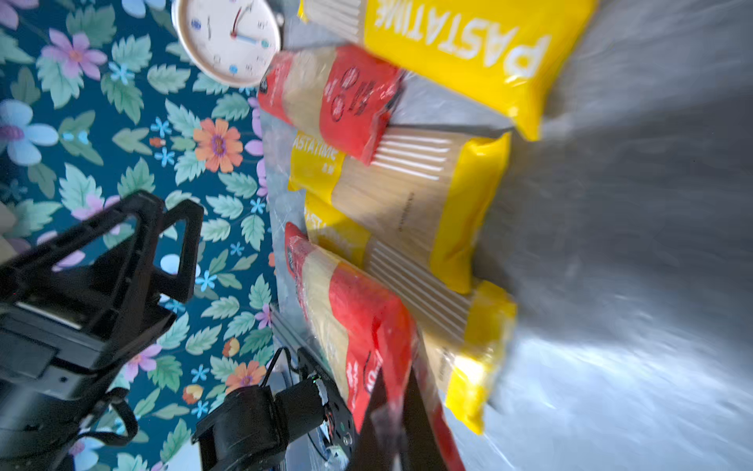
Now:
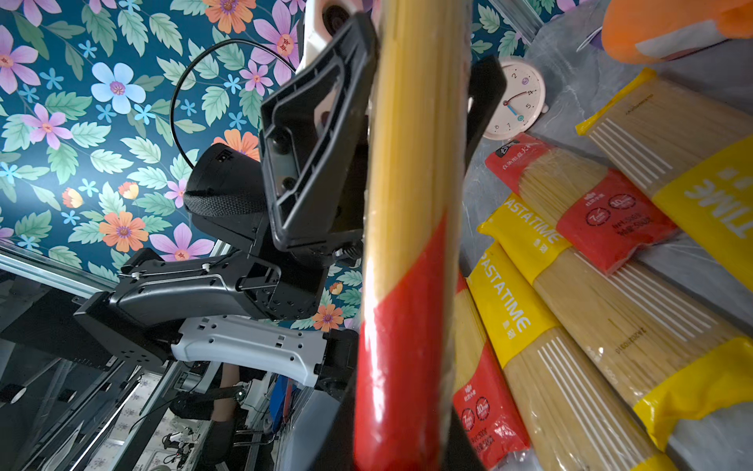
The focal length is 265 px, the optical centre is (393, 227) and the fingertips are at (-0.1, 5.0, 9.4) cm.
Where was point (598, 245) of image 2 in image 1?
[349, 137]
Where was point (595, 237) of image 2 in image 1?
[344, 131]
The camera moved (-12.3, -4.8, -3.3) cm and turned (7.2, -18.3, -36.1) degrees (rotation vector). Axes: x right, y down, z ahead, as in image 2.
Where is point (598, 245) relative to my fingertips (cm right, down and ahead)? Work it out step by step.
In image 1: (349, 137)
Lens distortion: small
Without the rotation = (349, 137) rotated by (-7.2, 18.3, 36.1) degrees = (480, 186)
Shift in x = 480 - 598 = -118 px
Pixels from centre = 480 - 393 = 87 px
Depth = (focal length × move right - pixels from centre × move ahead) / shift = (265 × (-12.3) - 87 × (-3.3)) / (-118) = (-3259.5 - (-287.1)) / (-118) = -2972.4 / (-118) = 25.2 cm
Right of the camera = (x - centre x) × depth / focal length = (598 - 393) × 25.2 / 265 = 19.5 cm
Down from the camera = (y - centre y) × depth / focal length = (245 - 227) × 25.2 / 265 = 1.7 cm
Offset = (right, down, depth) - fingertips = (19.5, 1.7, 25.2) - (-0.1, 5.0, 9.4) = (19.6, -3.3, 15.8) cm
Between the fingers? no
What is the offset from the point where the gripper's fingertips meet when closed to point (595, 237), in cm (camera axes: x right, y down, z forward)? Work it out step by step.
In image 1: (344, 131)
Lens distortion: small
Without the rotation = (344, 131) rotated by (-7.2, 18.3, 36.1) degrees = (480, 179)
Shift in x = 480 - 595 = -115 px
Pixels from centre = 480 - 393 = 87 px
Depth = (focal length × move right - pixels from centre × move ahead) / shift = (265 × (-12.3) - 87 × (-3.3)) / (-115) = (-3259.5 - (-287.1)) / (-115) = -2972.4 / (-115) = 25.8 cm
Right of the camera = (x - centre x) × depth / focal length = (595 - 393) × 25.8 / 265 = 19.7 cm
Down from the camera = (y - centre y) × depth / focal length = (237 - 227) × 25.8 / 265 = 1.0 cm
Offset = (right, down, depth) - fingertips = (19.7, 1.0, 25.8) - (-0.1, 5.0, 9.4) = (19.8, -4.0, 16.4) cm
Between the fingers? no
